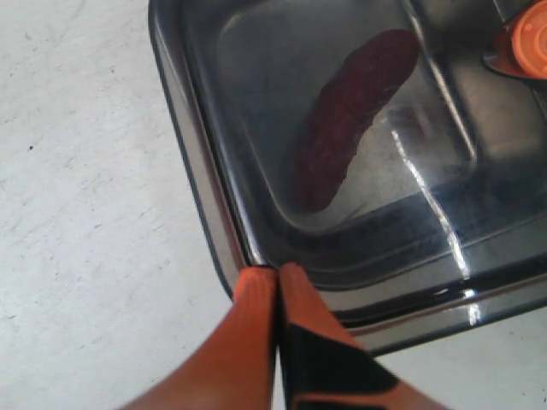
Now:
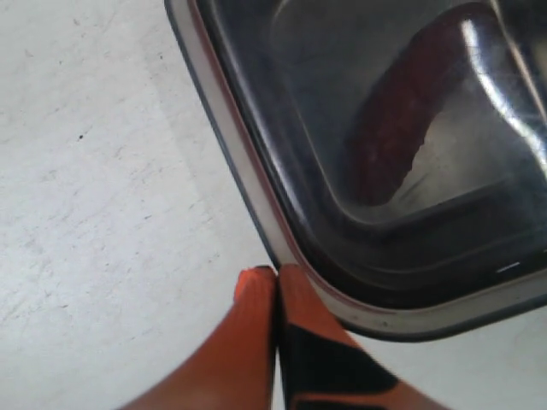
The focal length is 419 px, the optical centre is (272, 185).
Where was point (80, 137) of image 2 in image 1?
[30, 147]
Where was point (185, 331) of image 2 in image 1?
[135, 338]
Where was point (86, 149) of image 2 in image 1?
[36, 159]
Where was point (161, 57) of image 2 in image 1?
[113, 71]
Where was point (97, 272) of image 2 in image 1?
[46, 281]
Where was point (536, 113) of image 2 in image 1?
[457, 126]
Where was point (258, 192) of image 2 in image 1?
[207, 200]
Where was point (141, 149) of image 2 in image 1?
[92, 160]
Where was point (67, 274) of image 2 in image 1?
[14, 284]
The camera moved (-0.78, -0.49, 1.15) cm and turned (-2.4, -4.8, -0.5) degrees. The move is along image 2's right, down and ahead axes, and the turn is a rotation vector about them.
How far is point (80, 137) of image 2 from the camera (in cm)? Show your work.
Match in image 1: (30, 147)
Lens distortion: small
With the camera's turn undone = (30, 147) rotated by (2.4, 4.8, 0.5) degrees = (74, 129)
Disparity in y = 129 - 137 = -8 px, too small to triangulate
Depth by eye ≈ 20.0 cm
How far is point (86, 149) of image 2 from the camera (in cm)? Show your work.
Match in image 1: (36, 159)
Lens distortion: small
With the camera's turn undone = (36, 159) rotated by (2.4, 4.8, 0.5) degrees = (80, 141)
Disparity in y = 141 - 149 = -8 px, too small to triangulate
Depth by eye ≈ 20.0 cm
